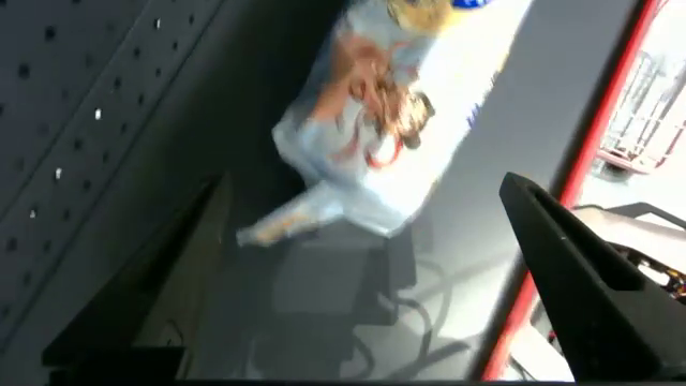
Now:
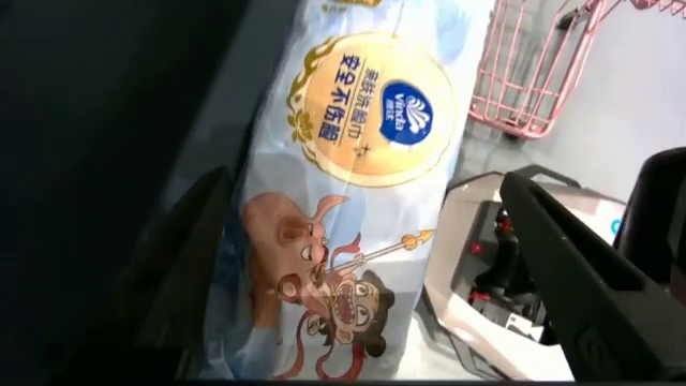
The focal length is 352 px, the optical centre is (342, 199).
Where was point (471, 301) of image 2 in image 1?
[550, 339]
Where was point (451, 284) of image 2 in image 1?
[531, 318]
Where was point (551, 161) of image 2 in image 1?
[664, 200]
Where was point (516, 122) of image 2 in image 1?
[624, 154]
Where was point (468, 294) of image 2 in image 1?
[549, 332]
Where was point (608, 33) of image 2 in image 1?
out of view
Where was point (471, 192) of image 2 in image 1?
hidden
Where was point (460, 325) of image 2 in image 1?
[536, 364]
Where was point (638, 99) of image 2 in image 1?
out of view
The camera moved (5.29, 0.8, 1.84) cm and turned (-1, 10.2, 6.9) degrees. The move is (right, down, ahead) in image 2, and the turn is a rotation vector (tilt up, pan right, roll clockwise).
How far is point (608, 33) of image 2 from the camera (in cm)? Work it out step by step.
Match in image 1: out of view, so can't triangulate
Estimated depth ≈ 127.4 cm
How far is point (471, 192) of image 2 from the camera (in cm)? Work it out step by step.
Match in image 1: hidden, so can't triangulate
Estimated depth ≈ 103.1 cm
